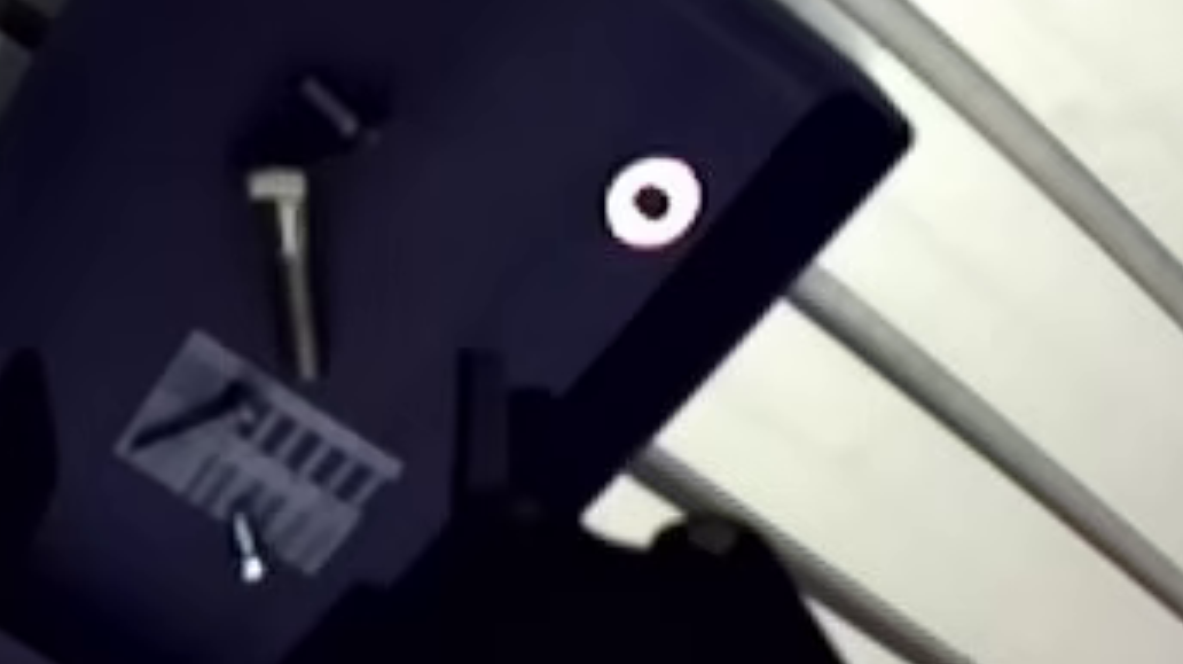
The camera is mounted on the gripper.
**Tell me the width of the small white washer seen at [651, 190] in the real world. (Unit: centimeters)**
1.7

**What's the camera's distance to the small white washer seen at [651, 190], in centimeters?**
24.1

